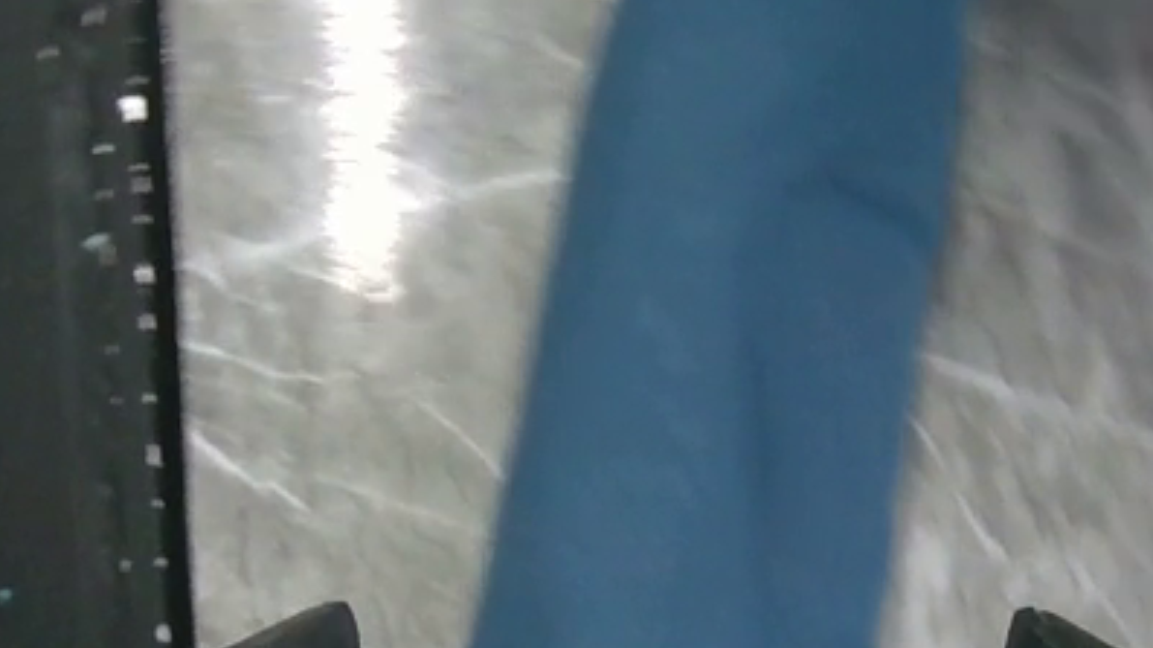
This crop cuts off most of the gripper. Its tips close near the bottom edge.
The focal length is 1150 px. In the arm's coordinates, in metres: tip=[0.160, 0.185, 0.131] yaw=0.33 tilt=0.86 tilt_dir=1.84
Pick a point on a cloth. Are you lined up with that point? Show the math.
Cloth: at (698, 504)
Going straight down, the gripper lands at: (671, 601)
Gap right in the image ≈ 0.005 m
Gap up in the image ≈ 0.016 m
Image right, in the arm's axes = (cos(yaw), sin(yaw)) = (cos(0.33), sin(0.33)) = (0.946, 0.324)
Image up, in the arm's axes = (-sin(yaw), cos(yaw)) = (-0.324, 0.946)
Move = gap right × image right + gap up × image up = 0.005 × (0.946, 0.324) + 0.016 × (-0.324, 0.946) = (0.000, 0.017) m
Target = tip + move = (0.160, 0.185) + (0.000, 0.017) = (0.160, 0.202) m
Distance to move = √(0.000² + 0.017²) = 0.017 m
Lined up (within 0.02 m)? 0.017 < 0.02, so yes
